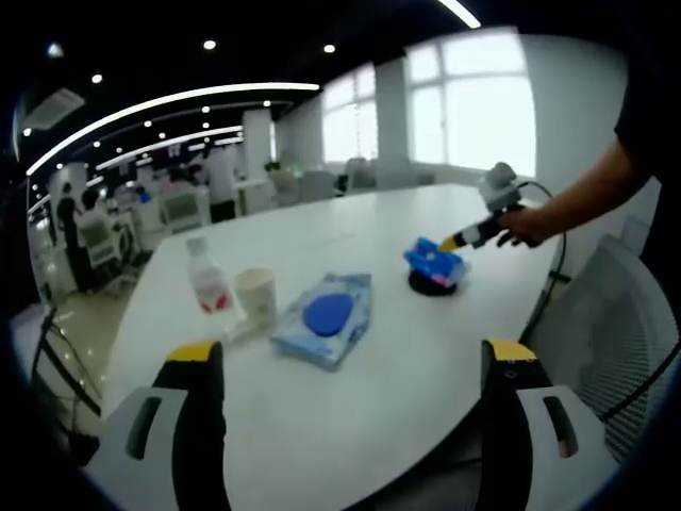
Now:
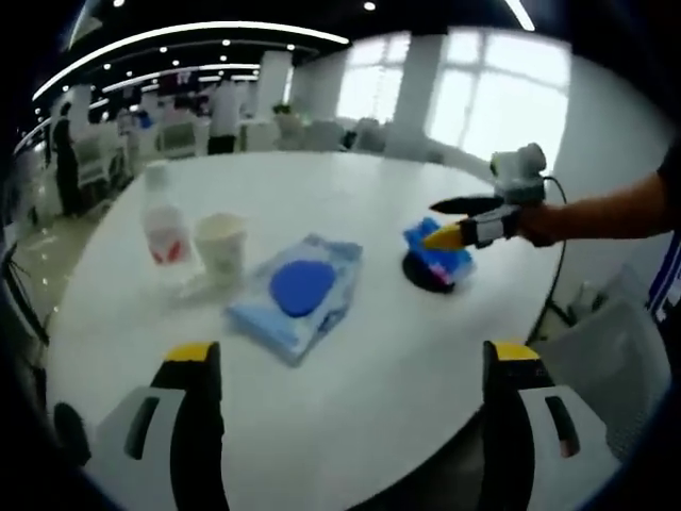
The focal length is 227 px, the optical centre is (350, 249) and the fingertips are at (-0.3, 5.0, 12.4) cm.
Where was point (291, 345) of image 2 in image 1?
[328, 355]
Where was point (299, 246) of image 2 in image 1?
[319, 284]
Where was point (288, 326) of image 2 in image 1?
[323, 343]
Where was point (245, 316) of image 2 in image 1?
[287, 342]
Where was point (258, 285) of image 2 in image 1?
[291, 319]
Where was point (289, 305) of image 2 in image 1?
[321, 328]
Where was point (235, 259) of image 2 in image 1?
[270, 302]
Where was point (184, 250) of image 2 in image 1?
[229, 299]
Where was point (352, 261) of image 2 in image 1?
[365, 287]
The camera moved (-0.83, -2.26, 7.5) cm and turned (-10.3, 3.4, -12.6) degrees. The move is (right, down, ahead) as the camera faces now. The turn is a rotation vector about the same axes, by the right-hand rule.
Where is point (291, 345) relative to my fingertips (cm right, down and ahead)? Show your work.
Match in image 1: (328, 355)
Lens distortion: small
Without the rotation = (328, 355) rotated by (10.3, -3.4, 12.6) degrees = (299, 302)
Disparity in y = 302 - 345 = -43 px
Pixels from centre = 302 - 249 = 53 px
Depth = (focal length * move down - pixels from centre * move ahead) / disparity = (227 * (-2.26) - 53 * 7.5) / (-43) = (-513.02 - 397.5) / (-43) = -910.52 / (-43) = 21.2 cm
Right of the camera: about -6.0 cm
Down from the camera: about 9.8 cm
Offset = (right, down, depth) - fingertips = (-6.0, 9.8, 21.2) - (-0.3, 5.0, 12.4) = (-5.7, 4.8, 8.8) cm
Between the fingers? no
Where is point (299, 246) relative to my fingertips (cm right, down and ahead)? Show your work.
Match in image 1: (319, 284)
Lens distortion: too large to triangulate
Depth by eye: about 36.7 cm
Right of the camera = (x - centre x) * depth / focal length = (299 - 350) * 36.7 / 227 = -8.2 cm
Down from the camera = (y - centre y) * depth / focal length = (246 - 249) * 36.7 / 227 = -0.5 cm
Offset = (right, down, depth) - fingertips = (-8.2, -0.5, 36.7) - (-0.3, 5.0, 12.4) = (-7.9, -5.5, 24.3) cm
Between the fingers? no
